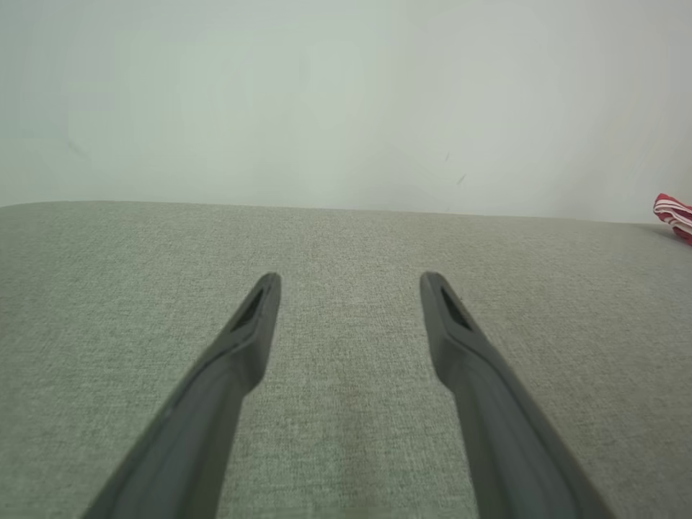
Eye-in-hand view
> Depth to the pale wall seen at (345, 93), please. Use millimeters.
449
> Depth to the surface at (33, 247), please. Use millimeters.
247
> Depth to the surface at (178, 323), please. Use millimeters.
190
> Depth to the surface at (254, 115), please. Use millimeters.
447
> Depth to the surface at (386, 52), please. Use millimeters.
432
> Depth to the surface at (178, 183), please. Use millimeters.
475
